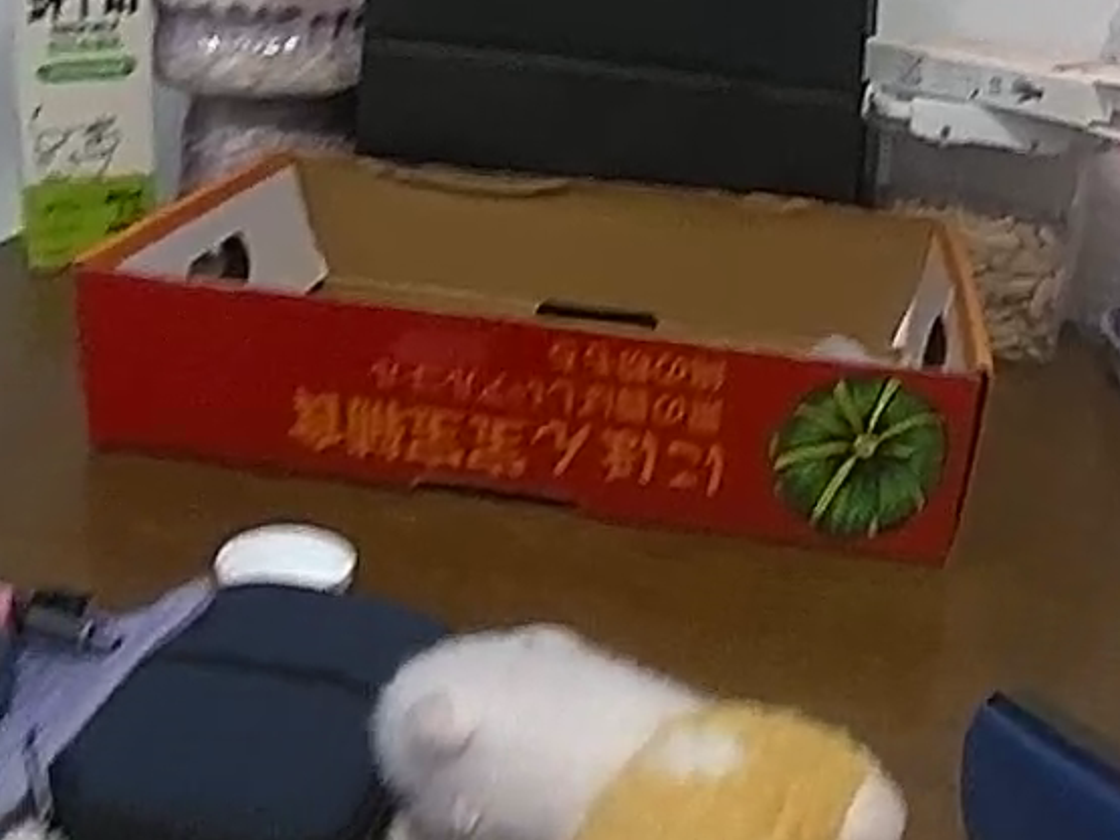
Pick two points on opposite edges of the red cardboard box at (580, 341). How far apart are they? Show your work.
Real size ≈ 32.2 cm
Opposite edges: (75, 272), (983, 397)
Size in the image = √((983 − 75)² + (397 − 272)²) = 917 px
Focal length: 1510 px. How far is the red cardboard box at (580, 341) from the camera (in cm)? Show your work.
Distance = focal length × real size / size in the image = 1510 × 32.2 / 917 = 53.0 cm
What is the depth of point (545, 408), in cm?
51.1
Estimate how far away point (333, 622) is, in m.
0.388
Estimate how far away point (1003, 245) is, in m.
0.687
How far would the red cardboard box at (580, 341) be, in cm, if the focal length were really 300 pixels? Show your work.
Distance = focal length × real size / size in the image = 300 × 32.2 / 917 = 10.5 cm
